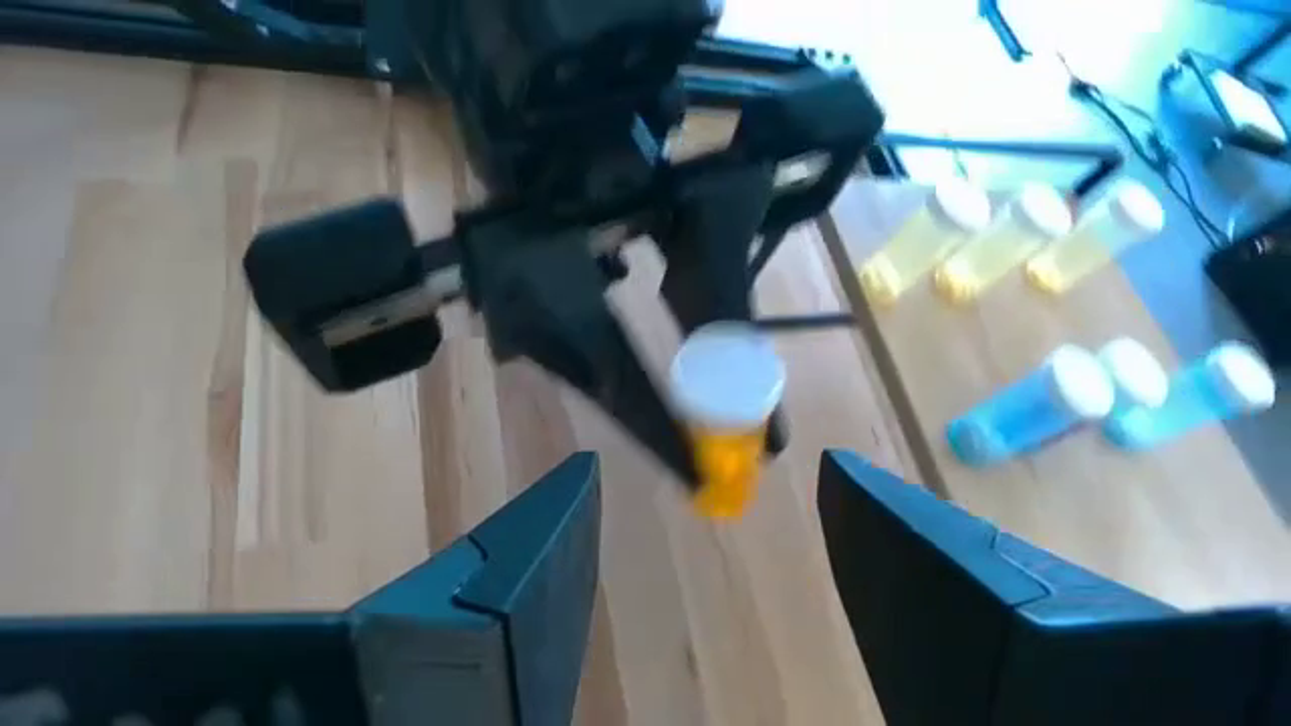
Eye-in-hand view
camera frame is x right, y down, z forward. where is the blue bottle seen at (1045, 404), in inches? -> [5.7, 0.6, 9.5]
